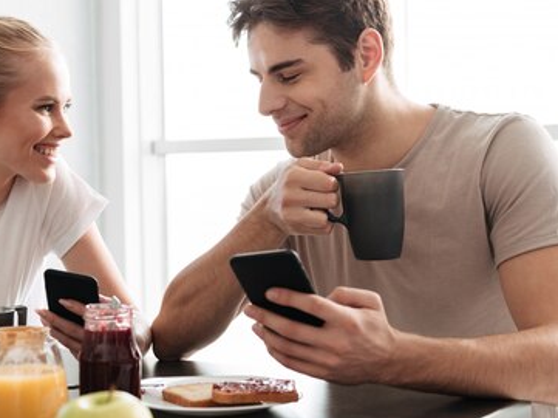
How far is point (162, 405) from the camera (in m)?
1.389
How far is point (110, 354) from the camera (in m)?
1.290
